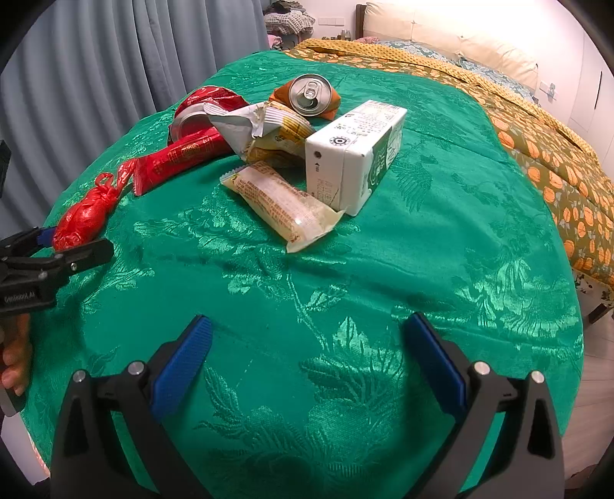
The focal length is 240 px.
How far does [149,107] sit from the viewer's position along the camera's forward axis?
868 millimetres

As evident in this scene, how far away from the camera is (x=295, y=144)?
150 mm

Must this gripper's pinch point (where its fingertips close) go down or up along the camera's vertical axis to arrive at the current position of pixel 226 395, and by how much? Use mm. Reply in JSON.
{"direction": "down", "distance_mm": 27}

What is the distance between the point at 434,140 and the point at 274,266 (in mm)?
243

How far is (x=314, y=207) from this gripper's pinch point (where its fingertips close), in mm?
63

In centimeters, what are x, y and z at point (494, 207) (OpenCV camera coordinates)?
(16.4, -4.1, 15.5)

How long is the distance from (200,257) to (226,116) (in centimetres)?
10.9

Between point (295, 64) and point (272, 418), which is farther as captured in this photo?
point (295, 64)

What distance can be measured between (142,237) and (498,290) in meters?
0.250

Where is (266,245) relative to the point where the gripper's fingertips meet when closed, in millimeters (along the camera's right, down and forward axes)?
(-25, -42, 7)

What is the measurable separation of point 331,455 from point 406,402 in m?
0.041

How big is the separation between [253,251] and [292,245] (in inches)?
1.01

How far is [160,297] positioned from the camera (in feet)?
0.385

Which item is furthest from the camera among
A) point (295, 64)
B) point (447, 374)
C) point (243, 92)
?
point (295, 64)

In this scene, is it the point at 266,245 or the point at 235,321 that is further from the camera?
the point at 266,245

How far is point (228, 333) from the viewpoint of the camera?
0.341 feet

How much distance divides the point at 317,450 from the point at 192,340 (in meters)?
0.071

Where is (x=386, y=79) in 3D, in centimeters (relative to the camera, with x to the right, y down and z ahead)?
(17.9, -39.7, 40.2)

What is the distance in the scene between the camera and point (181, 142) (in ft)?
0.607

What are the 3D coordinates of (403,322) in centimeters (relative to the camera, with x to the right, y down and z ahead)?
(4.8, 3.4, 10.7)

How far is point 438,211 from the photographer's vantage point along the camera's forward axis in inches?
5.96

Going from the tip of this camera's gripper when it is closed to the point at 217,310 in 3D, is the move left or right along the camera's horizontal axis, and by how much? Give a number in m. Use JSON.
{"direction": "left", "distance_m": 0.047}

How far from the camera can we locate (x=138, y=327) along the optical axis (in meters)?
0.105

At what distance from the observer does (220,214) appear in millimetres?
158

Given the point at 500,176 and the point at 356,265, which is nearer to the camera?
the point at 356,265

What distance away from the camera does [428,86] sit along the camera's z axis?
1.270 feet

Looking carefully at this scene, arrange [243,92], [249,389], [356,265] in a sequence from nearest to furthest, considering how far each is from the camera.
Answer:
[249,389], [356,265], [243,92]
